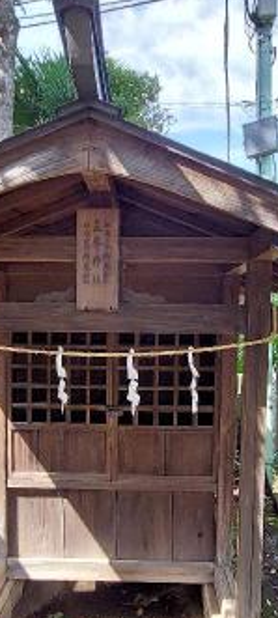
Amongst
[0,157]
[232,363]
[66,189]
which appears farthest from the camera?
[232,363]

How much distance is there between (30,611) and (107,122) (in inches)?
148

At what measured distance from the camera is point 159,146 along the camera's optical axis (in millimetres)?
2506

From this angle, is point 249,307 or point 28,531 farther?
point 28,531

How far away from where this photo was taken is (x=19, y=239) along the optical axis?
2947 mm

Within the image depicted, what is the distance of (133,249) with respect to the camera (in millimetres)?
2948

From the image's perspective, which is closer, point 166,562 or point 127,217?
point 127,217

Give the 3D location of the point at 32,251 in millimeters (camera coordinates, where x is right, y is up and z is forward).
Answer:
(-564, 296, 2942)

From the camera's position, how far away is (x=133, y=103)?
1283 cm

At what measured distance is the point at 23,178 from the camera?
8.37ft

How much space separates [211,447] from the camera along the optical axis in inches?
160

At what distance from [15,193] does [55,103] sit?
26.1 feet

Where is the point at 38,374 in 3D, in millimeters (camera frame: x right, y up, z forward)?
(-762, -504, 4128)

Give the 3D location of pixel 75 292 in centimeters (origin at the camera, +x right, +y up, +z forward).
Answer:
(-34, 8, 297)

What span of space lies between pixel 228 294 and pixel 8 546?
8.24ft

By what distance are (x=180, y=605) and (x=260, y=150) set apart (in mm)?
5232

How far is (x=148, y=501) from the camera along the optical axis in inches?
162

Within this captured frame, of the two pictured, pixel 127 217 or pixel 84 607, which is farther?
pixel 84 607

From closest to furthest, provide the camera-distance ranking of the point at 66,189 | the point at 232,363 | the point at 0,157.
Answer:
the point at 0,157
the point at 66,189
the point at 232,363

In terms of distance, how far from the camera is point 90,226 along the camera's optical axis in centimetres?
281

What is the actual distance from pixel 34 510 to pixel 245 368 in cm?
218

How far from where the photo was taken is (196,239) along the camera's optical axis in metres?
2.98

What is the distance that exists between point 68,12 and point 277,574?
4705mm
